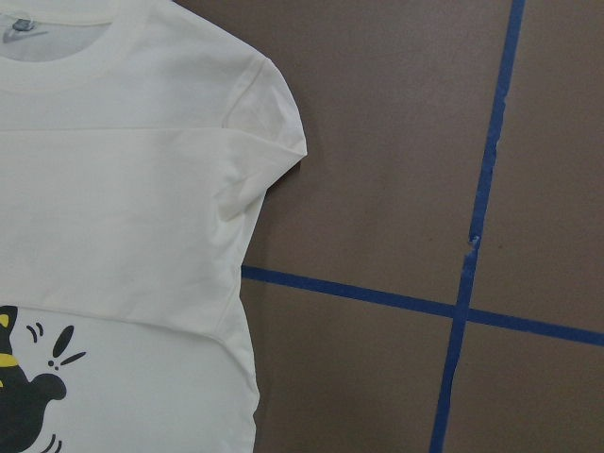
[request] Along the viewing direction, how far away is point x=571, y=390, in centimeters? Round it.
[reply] 34
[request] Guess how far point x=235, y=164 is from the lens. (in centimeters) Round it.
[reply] 35
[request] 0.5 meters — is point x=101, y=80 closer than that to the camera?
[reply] Yes
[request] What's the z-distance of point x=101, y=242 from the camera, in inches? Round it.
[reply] 14
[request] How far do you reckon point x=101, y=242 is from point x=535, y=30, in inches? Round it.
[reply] 15
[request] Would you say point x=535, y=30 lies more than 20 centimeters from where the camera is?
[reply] Yes
